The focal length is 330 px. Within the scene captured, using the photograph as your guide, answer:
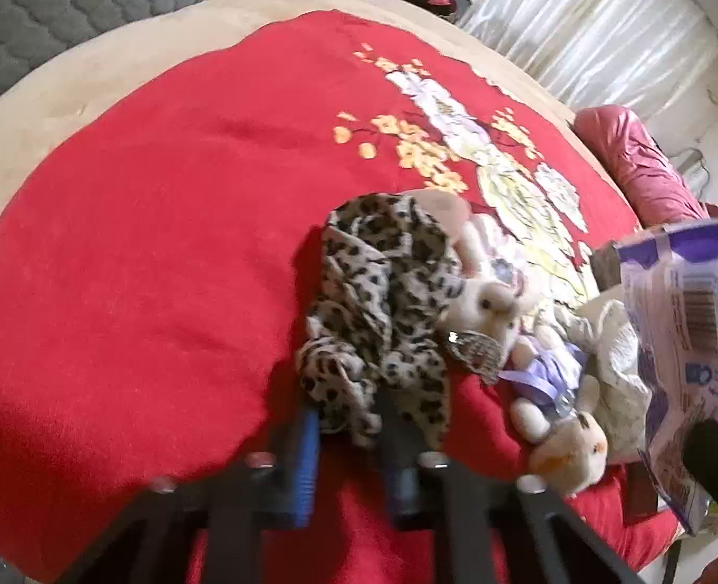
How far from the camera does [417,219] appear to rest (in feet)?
0.408

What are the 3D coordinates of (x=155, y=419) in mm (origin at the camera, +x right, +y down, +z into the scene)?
(-68, 41, 86)

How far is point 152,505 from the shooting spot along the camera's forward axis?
5.1 cm

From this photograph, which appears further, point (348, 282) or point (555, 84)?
point (555, 84)

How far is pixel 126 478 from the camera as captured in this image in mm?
72

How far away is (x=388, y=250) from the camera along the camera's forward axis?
0.405ft

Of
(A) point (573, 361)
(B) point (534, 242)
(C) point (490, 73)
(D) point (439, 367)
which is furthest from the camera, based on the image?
(C) point (490, 73)

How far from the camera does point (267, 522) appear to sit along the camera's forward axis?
5.9cm

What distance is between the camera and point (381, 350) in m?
0.111

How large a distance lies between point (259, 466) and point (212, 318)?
6.2 cm

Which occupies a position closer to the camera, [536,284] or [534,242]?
[536,284]

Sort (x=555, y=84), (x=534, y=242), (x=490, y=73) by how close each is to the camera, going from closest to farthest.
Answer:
1. (x=534, y=242)
2. (x=490, y=73)
3. (x=555, y=84)

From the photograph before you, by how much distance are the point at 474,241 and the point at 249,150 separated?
0.136 metres

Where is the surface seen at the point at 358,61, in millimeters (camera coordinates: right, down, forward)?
(2, -269, 308)

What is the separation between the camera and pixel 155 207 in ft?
0.397

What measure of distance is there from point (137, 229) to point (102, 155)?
0.200 feet

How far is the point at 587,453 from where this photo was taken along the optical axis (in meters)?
0.125

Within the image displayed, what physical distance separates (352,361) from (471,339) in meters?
0.060

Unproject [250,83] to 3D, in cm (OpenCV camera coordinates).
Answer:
(-8.0, -16.0, 19.8)

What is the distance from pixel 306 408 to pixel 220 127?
166 mm

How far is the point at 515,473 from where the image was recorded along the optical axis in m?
0.137

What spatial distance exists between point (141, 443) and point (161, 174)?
0.122 meters

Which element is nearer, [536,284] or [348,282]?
[348,282]
